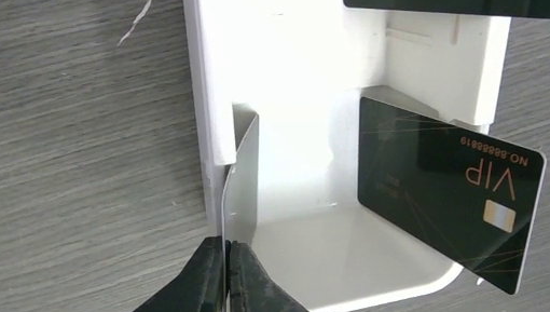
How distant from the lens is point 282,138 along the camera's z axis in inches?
8.12

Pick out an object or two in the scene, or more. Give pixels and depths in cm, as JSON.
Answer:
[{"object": "thin pale card", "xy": [232, 177], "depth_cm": 14.9}, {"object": "tray", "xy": [280, 59], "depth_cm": 19.2}]

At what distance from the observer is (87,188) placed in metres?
0.19

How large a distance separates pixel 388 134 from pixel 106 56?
117 mm

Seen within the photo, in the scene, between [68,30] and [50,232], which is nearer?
[68,30]

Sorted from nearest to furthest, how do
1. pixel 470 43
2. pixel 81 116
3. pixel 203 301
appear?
1. pixel 203 301
2. pixel 470 43
3. pixel 81 116

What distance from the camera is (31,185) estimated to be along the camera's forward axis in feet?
0.60

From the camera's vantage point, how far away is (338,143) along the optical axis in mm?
215

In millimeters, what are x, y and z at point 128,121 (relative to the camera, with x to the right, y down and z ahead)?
(-60, -14, 186)

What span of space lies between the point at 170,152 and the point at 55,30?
2.54 inches

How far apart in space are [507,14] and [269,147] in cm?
10.0

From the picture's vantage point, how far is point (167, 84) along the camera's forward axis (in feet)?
0.61

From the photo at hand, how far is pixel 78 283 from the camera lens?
206 mm

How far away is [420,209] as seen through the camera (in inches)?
7.52

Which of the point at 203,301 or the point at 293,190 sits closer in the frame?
the point at 203,301

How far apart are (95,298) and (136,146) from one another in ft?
0.26

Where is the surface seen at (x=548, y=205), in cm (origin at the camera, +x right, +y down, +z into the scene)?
(15.4, 2.9, 27.7)

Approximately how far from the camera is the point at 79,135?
0.18 metres
